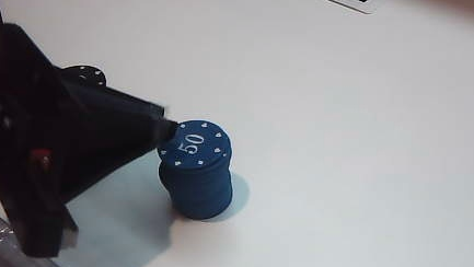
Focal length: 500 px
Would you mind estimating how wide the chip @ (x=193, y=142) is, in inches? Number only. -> 1.6
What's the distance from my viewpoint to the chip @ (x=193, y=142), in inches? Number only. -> 11.0
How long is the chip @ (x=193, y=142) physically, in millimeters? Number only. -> 60
